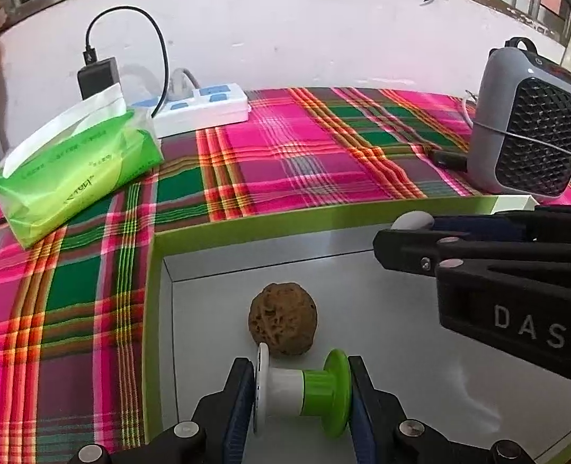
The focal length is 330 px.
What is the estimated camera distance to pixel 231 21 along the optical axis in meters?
0.38

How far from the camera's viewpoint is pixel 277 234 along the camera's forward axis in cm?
16.1

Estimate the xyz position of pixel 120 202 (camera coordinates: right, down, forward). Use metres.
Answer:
(-0.125, -0.026, 0.226)

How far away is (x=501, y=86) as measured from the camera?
0.616ft

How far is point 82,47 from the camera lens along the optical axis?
340 millimetres

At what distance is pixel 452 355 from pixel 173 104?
334 mm

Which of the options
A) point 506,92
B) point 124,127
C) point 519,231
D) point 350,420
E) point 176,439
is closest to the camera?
point 176,439

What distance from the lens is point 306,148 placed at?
285 mm

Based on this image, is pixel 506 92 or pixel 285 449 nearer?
pixel 285 449

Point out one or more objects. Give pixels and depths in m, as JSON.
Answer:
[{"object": "green-rimmed white tray", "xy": [244, 225], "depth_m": 0.153}, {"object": "brown rough ball", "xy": [283, 318], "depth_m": 0.121}, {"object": "white power strip", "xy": [202, 109], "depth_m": 0.310}, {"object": "green tissue pack", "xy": [80, 161], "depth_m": 0.212}]

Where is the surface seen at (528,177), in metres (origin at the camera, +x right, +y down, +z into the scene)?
(0.202, -0.055, 0.217)

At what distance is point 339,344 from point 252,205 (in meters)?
0.11

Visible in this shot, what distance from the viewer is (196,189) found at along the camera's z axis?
231 mm

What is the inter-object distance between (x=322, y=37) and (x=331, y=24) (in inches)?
0.98

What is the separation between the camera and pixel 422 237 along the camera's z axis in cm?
12.3

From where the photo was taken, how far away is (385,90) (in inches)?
18.07

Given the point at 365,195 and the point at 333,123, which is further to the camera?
the point at 333,123

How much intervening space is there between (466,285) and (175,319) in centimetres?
12.9
